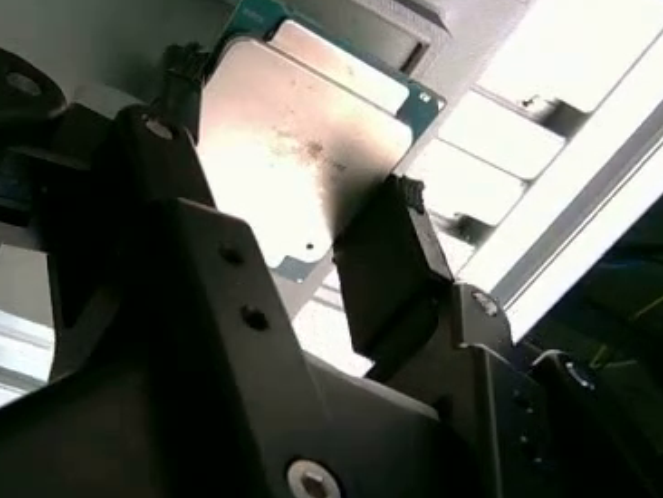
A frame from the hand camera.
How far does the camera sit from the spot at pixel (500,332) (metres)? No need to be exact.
The spot at pixel (500,332) sits about 0.13 m away.
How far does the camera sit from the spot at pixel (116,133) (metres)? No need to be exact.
The spot at pixel (116,133) sits about 0.11 m away.
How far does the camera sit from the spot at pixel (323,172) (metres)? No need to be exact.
The spot at pixel (323,172) sits about 0.15 m away.
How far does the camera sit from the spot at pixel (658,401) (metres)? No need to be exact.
The spot at pixel (658,401) sits about 1.55 m away.
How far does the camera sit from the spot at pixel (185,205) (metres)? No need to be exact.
The spot at pixel (185,205) sits about 0.09 m away.
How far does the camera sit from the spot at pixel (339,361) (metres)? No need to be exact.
The spot at pixel (339,361) sits about 0.25 m away.
